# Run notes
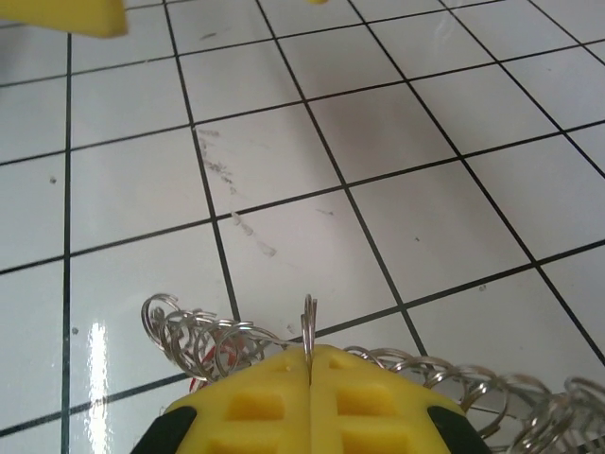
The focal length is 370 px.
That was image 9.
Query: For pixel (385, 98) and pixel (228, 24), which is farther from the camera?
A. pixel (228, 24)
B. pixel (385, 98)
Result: A
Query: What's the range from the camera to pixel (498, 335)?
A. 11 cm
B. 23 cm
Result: B
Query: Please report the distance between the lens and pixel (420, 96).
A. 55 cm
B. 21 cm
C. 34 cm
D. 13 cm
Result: C
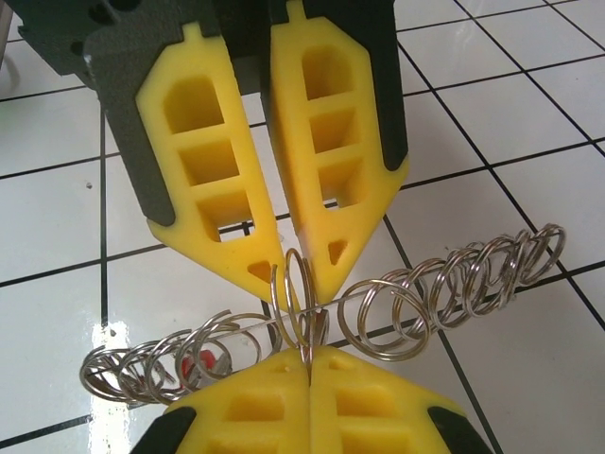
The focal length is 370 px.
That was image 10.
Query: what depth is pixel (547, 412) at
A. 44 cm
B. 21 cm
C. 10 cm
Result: B
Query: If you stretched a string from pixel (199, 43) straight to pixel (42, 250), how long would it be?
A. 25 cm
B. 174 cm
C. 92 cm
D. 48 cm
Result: A
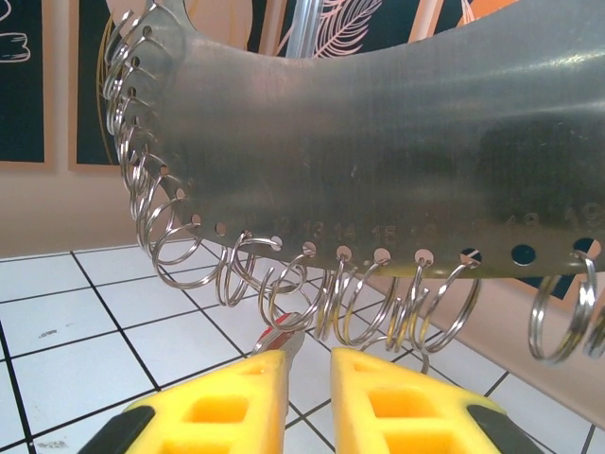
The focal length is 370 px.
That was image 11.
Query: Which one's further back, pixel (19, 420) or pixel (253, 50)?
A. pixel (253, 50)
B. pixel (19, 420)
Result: A
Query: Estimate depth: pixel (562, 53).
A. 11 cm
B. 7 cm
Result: B
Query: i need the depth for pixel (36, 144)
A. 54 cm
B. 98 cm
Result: A
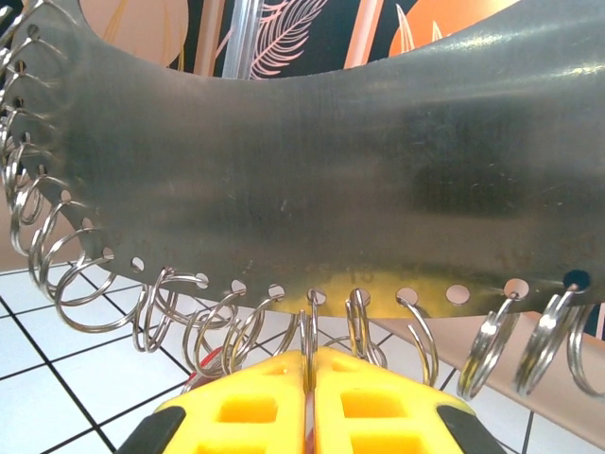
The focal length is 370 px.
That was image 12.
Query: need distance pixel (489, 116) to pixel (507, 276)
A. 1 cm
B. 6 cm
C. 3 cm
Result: C
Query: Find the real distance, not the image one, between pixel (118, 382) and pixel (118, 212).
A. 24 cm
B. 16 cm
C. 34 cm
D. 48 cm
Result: C
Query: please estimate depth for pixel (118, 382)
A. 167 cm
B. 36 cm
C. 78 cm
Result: B
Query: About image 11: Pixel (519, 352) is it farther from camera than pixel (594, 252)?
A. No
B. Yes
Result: B
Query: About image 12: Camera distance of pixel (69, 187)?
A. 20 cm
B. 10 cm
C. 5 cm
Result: B
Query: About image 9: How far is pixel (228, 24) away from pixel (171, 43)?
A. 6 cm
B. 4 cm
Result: A
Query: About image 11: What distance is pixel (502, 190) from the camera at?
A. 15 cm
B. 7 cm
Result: B
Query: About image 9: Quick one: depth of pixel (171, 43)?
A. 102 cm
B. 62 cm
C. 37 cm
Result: C
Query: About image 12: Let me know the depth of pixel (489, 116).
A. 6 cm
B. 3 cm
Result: A
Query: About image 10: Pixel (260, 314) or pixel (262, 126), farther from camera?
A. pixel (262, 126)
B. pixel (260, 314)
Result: A
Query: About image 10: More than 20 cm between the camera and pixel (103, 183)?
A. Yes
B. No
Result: A
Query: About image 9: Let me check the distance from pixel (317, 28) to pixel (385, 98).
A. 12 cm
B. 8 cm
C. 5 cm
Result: A
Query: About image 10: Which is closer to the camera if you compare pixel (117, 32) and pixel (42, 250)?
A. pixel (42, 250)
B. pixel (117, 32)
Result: B
